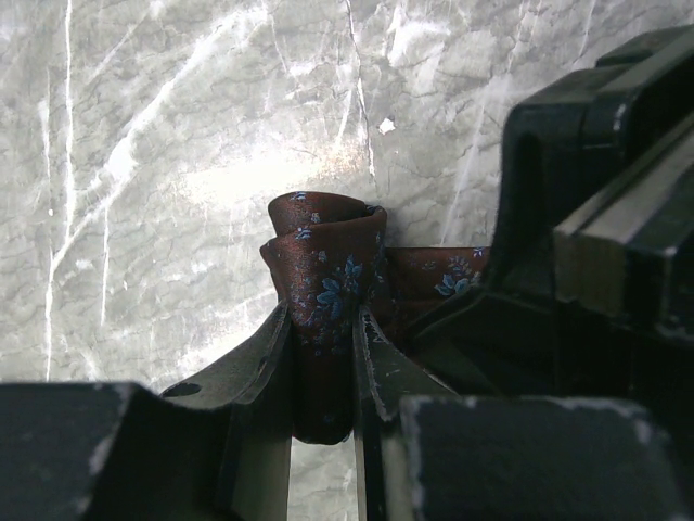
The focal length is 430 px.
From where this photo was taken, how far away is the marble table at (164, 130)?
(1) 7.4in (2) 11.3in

1

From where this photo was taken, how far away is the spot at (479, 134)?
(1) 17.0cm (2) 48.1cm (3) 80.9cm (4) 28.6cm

1

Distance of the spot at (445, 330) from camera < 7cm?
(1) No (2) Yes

1

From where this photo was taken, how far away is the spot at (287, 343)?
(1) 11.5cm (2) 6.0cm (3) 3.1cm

1

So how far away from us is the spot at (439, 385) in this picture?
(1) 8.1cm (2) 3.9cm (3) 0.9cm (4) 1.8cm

1

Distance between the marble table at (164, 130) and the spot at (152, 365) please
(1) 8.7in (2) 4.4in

2

